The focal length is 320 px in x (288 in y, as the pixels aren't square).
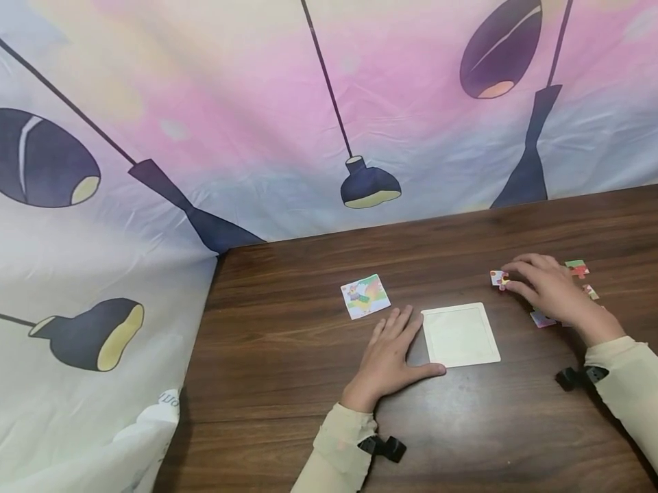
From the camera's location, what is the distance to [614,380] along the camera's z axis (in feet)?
1.143

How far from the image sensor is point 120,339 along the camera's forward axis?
0.515 meters

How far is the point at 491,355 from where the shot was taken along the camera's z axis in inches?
18.67

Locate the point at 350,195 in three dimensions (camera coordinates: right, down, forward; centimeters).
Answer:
(4.2, -10.6, 60.1)

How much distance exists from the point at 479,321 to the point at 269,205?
0.451m

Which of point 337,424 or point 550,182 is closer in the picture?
point 337,424

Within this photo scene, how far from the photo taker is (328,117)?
451 mm

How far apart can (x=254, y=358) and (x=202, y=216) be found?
1.006ft

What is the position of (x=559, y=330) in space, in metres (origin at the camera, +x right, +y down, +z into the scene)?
(0.370, 0.151, 0.474)

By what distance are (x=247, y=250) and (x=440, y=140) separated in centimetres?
50.1

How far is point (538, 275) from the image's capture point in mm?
452

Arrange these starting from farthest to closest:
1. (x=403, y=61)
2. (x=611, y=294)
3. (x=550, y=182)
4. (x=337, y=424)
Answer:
1. (x=550, y=182)
2. (x=611, y=294)
3. (x=337, y=424)
4. (x=403, y=61)

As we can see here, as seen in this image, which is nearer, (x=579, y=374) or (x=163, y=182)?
(x=579, y=374)

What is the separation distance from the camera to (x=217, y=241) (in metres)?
0.733

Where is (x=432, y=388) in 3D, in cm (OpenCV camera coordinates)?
(15.8, 24.3, 47.8)

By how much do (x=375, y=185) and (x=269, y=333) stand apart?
0.362 meters

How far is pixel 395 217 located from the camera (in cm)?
66.6

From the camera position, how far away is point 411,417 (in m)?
0.466

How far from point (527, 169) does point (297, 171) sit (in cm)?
41.3

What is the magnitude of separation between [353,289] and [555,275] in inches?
13.69

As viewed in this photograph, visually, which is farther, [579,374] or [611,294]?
[611,294]

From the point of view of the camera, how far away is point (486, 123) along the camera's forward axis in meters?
0.455

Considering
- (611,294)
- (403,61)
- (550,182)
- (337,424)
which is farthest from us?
(550,182)
